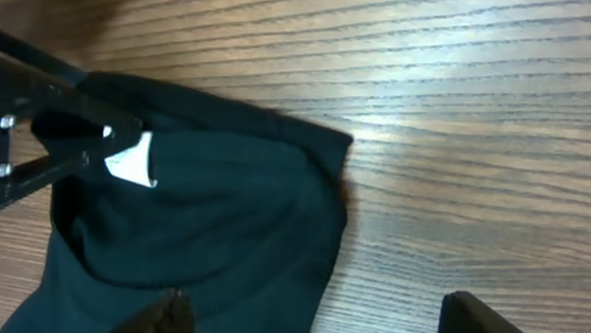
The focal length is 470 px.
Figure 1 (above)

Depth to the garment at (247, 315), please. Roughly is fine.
Depth: 29 centimeters.
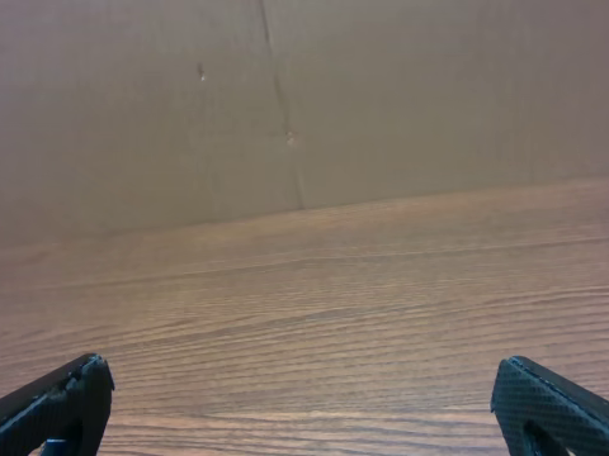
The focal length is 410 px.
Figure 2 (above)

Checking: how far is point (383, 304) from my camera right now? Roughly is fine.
Depth: 40 centimeters.
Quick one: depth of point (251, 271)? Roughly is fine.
It's about 51 centimeters away.
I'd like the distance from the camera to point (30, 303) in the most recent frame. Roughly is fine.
53 centimeters or so.
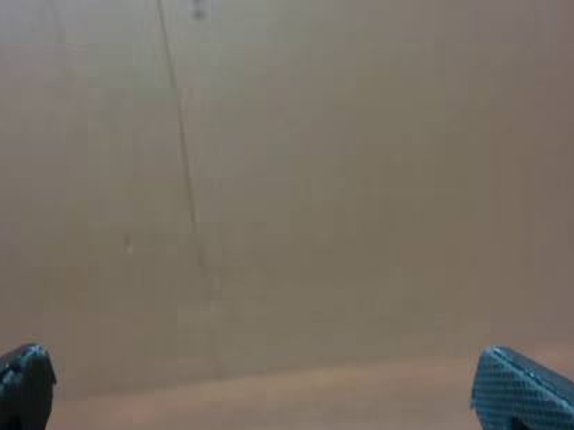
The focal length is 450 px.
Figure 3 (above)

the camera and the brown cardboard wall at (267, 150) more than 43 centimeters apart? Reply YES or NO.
YES
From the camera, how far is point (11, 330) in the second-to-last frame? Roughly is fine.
It's roughly 48 centimeters from the lens.
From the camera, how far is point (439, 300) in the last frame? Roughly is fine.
67 centimeters.
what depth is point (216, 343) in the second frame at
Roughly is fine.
40 centimeters or so.
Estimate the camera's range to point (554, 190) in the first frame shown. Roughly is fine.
About 23 centimeters.
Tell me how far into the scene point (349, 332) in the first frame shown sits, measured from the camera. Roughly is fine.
The camera is 28 centimeters from point (349, 332) in the first frame shown.
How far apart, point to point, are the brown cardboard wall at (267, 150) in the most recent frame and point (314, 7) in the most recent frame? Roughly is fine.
About 19 centimeters, straight-line.
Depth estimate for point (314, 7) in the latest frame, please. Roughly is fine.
58 centimeters.
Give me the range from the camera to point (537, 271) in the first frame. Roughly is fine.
About 24 centimeters from the camera.
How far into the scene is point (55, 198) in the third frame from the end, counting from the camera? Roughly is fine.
It's about 31 centimeters away.
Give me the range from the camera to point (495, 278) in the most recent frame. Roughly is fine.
Somewhere near 66 centimeters.
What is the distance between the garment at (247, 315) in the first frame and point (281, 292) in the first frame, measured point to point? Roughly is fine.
It comes to 3 centimeters.
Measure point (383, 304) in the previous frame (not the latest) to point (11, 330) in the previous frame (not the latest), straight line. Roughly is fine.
approx 44 centimeters
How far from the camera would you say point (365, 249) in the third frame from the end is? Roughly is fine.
Its depth is about 27 centimeters.
